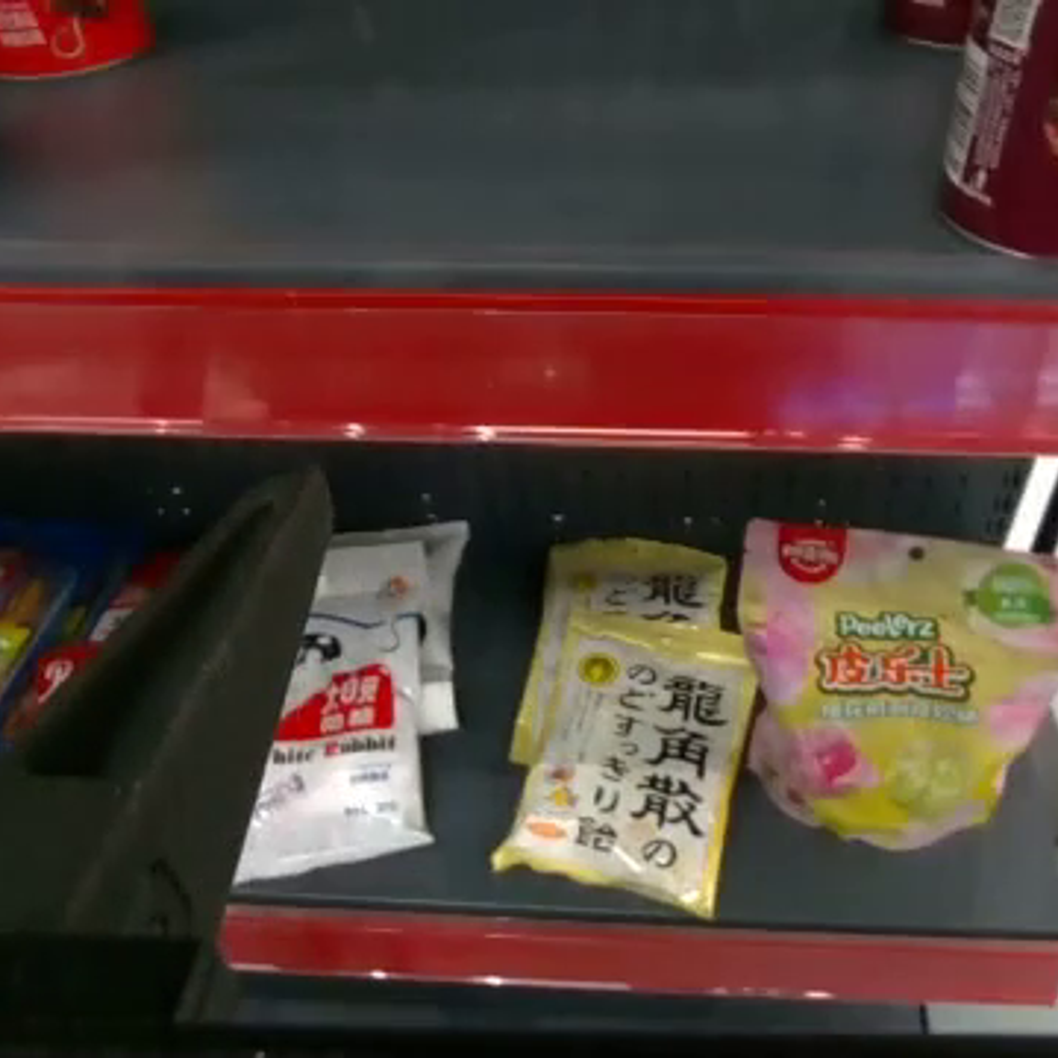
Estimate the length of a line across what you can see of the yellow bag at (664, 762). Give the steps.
Actual span ≈ 12.0 cm
Opposite edges: (546, 735), (732, 778)
Span in pixels = √((732 - 546)² + (778 - 735)²) = 191 px
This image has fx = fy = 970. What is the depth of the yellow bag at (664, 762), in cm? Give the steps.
Depth = focal length × actual span / span in pixels = 970 × 12.0 / 191 = 60.9 cm
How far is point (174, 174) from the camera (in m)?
0.304
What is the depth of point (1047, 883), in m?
0.588
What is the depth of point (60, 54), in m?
0.373
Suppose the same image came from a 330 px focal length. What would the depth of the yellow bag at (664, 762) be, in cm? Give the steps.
Depth = focal length × actual span / span in pixels = 330 × 12.0 / 191 = 20.7 cm
